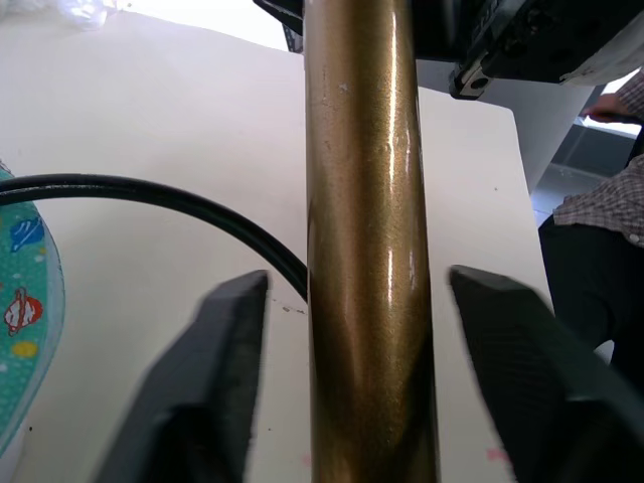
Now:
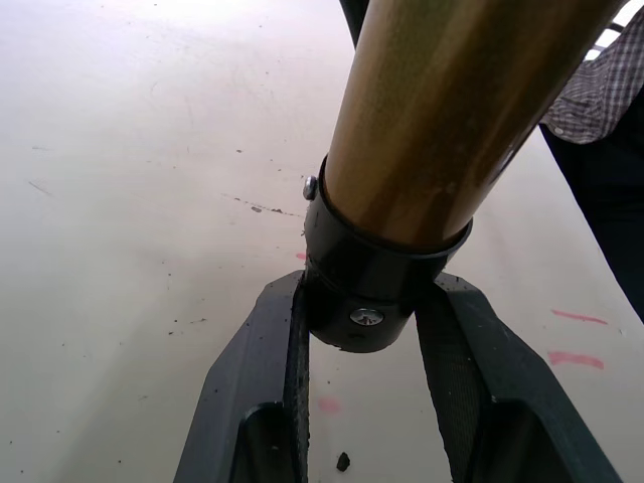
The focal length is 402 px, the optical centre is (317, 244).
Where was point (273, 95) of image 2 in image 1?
hidden
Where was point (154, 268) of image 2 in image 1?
hidden
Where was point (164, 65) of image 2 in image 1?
[233, 187]
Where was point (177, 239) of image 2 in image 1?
hidden
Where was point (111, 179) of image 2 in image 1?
[186, 278]
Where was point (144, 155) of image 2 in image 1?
[210, 261]
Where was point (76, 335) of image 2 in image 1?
hidden
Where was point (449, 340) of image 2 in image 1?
on the gripper
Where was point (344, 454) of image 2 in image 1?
out of view
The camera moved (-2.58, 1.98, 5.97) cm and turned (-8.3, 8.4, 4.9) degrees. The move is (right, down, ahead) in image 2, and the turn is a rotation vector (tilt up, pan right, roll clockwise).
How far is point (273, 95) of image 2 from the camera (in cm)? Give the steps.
In image 1: hidden, so can't triangulate
Depth by eye: about 20.7 cm
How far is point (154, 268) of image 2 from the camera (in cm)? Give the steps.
In image 1: hidden, so can't triangulate
Depth by eye: about 12.8 cm
